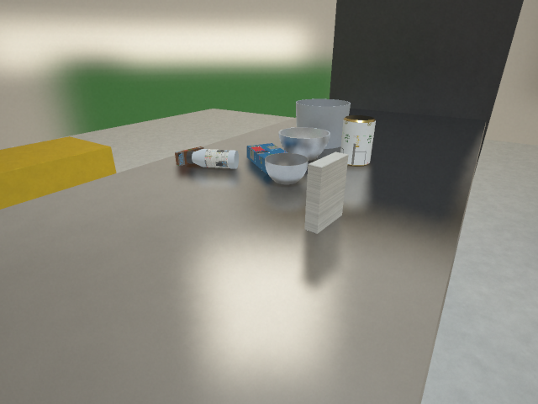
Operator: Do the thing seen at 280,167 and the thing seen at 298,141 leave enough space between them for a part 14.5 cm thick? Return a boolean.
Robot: False
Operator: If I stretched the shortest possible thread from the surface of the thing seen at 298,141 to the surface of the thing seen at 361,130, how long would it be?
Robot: Around 3.0 cm
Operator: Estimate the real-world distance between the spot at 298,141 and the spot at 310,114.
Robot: Around 15.3 cm
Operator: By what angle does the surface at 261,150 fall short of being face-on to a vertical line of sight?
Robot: Around 1 degree
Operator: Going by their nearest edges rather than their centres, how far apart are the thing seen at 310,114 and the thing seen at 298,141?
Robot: Around 1.7 cm
